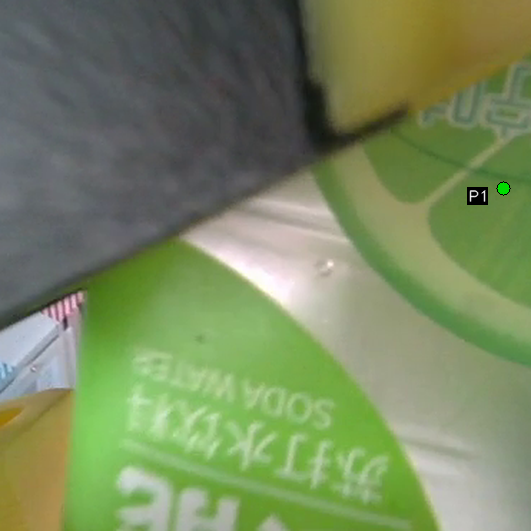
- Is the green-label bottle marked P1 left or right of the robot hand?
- Right
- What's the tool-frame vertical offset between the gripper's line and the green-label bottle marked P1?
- 2.0 inches up
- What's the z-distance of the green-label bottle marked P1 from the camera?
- 2.2 inches
